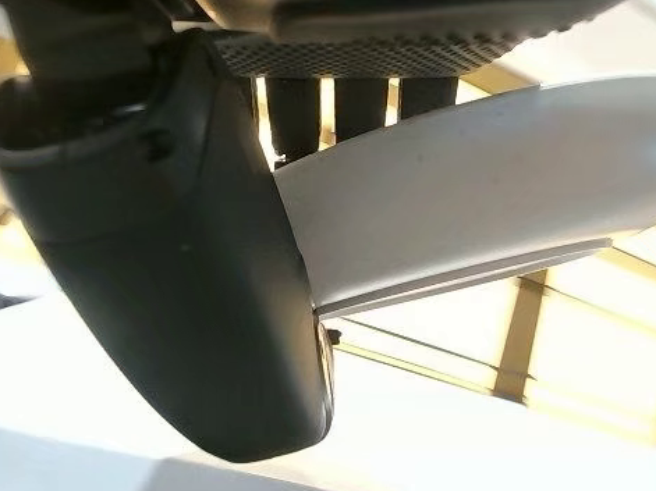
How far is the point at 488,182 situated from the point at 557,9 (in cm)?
3.6

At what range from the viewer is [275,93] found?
0.368 ft

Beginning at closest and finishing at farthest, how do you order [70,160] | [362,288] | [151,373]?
[70,160], [151,373], [362,288]

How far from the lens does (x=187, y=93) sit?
0.051 metres

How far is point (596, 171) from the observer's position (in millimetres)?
98

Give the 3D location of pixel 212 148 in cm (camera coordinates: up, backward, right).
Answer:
(1.3, -5.6, -1.5)

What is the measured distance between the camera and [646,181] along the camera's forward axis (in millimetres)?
104

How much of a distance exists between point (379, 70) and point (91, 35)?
0.051 metres

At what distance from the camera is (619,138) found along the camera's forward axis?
0.096 m

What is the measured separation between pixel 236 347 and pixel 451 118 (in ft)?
0.212

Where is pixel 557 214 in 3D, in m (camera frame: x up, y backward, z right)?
(0.007, -0.096, 0.052)

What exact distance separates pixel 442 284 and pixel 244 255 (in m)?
0.066

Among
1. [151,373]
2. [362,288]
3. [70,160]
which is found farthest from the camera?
[362,288]

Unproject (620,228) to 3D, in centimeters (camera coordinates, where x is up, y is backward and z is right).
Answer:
(0.4, -10.6, 7.3)

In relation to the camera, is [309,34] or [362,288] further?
[362,288]

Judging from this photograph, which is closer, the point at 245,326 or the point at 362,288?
the point at 245,326

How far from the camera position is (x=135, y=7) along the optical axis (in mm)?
51

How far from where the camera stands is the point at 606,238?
0.106 metres

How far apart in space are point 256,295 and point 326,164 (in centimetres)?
3.8

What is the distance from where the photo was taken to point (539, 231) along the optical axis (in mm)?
95

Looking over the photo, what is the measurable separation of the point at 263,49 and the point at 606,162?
8.1 centimetres

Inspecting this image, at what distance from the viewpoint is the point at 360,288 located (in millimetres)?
99

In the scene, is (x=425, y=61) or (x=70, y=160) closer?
(x=70, y=160)
